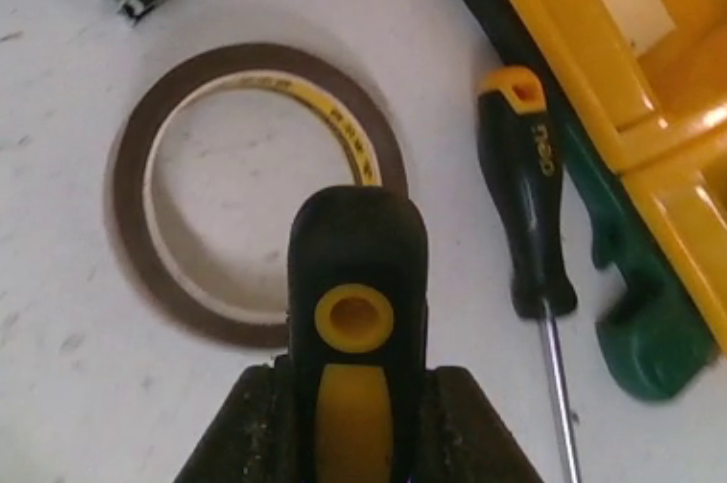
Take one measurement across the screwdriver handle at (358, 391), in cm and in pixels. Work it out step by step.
Real span ≈ 1.4 cm
Endpoints: (296, 391), (421, 391)
Span in pixels = 421 - 296 = 125 px
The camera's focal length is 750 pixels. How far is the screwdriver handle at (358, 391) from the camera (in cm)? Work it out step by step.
Distance from the camera = focal length × real span / span in pixels = 750 × 1.4 / 125 = 8.4 cm
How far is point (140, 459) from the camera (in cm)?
22.5
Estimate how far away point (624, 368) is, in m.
0.29
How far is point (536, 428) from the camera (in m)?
0.29
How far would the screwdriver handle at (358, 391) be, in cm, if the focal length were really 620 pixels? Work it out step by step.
Distance from the camera = focal length × real span / span in pixels = 620 × 1.4 / 125 = 6.9 cm
